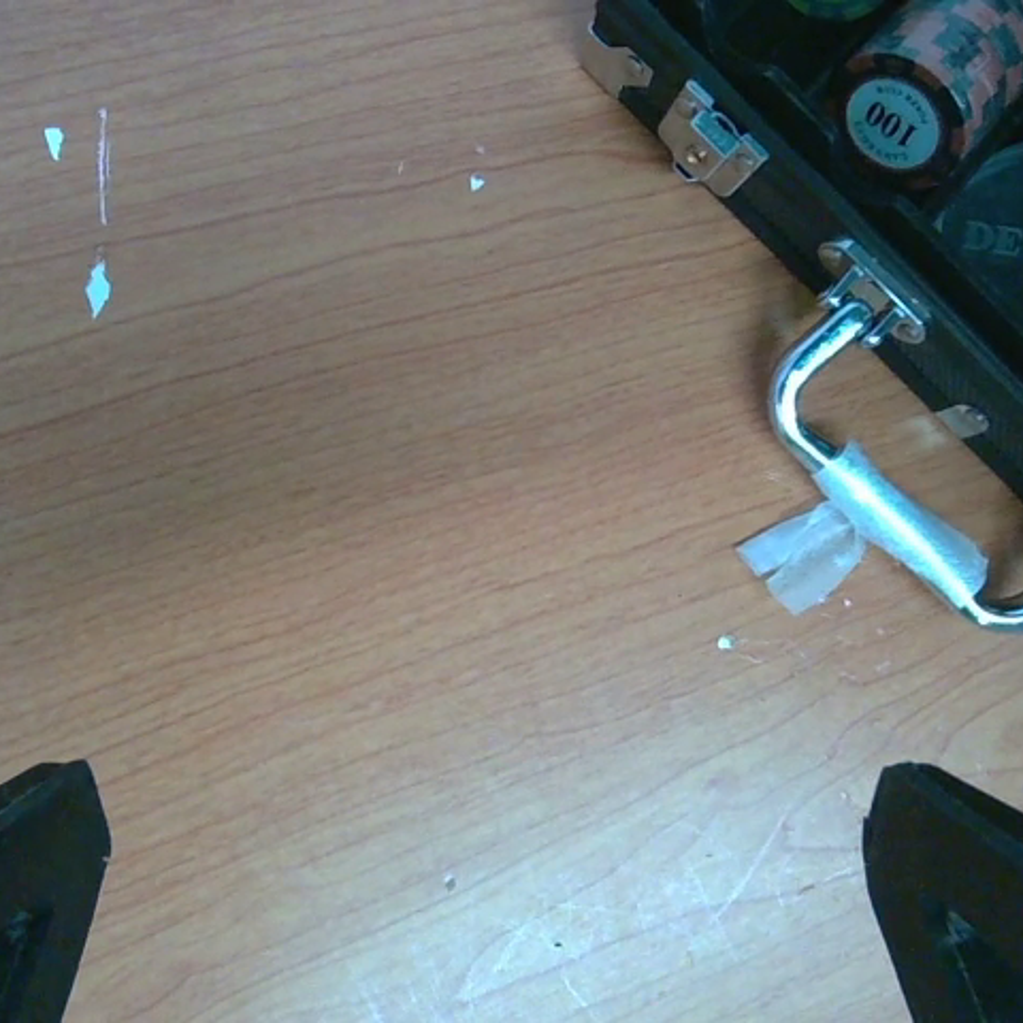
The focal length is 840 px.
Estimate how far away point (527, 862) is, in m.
0.211
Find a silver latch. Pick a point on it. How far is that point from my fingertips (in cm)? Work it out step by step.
Where the fingertips would meet: at (486, 816), depth ≈ 9.5 cm
Silver latch: at (717, 158), depth ≈ 21.0 cm
Ahead = object depth − fingertip depth = 21.0 − 9.5 = 11.5 cm
Right of the fingertips ≈ 5.9 cm
Down from the fingertips ≈ -12.5 cm
Total distance = √(ahead² + right² + down²) = √(11.5² + 5.9² + (-12.5)²) = 18.0 cm
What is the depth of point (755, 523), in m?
0.227
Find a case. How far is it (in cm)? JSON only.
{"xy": [727, 79], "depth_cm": 19.7}
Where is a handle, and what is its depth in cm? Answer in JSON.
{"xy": [930, 548], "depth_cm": 22.1}
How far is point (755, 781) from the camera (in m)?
0.222
